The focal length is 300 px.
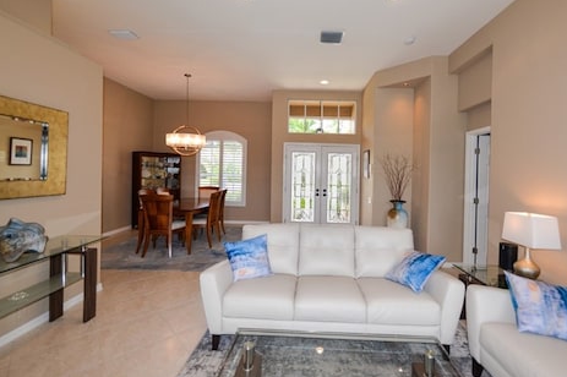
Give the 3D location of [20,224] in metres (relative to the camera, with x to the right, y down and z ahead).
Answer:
(-1.97, 0.25, 2.66)

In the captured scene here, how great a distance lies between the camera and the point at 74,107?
3.33 meters

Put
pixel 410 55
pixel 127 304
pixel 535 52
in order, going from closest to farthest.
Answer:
pixel 535 52 < pixel 127 304 < pixel 410 55

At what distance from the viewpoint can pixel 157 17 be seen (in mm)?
3527

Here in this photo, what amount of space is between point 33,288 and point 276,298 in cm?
206

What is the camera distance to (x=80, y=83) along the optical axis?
11.1 feet

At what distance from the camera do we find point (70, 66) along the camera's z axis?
3.23m

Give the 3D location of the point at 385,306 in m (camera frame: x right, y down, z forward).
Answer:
(0.79, 0.88, 2.30)

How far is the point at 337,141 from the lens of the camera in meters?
6.61

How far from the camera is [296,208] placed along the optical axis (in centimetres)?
687

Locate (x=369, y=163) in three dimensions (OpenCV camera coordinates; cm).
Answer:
(164, -48, 548)

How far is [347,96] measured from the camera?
643cm

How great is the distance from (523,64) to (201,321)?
12.7 feet

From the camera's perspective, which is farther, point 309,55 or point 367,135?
point 367,135

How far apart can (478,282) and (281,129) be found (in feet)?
16.4

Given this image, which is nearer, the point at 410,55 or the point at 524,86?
the point at 524,86

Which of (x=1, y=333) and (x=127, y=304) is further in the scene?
(x=127, y=304)

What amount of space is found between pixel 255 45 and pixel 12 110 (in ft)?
8.72

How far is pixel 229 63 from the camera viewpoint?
196 inches

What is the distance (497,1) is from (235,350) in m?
3.76

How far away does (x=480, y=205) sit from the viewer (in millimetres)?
4023

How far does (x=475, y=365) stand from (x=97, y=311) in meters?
3.36

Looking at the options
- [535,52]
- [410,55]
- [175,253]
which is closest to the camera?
[535,52]
